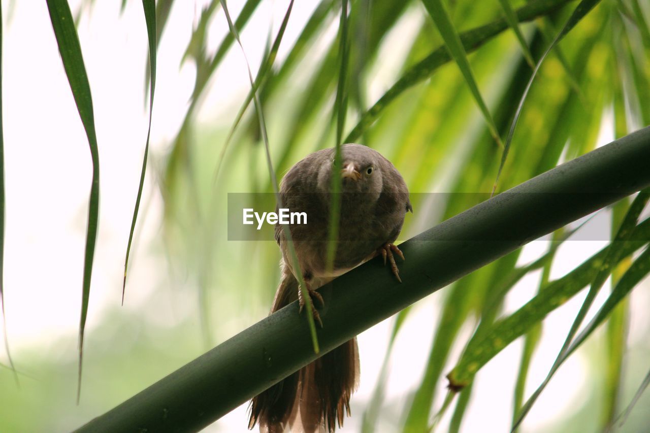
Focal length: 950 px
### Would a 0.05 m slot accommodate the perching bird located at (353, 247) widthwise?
no

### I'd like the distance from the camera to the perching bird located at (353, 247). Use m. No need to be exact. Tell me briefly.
Its depth is about 0.65 m.

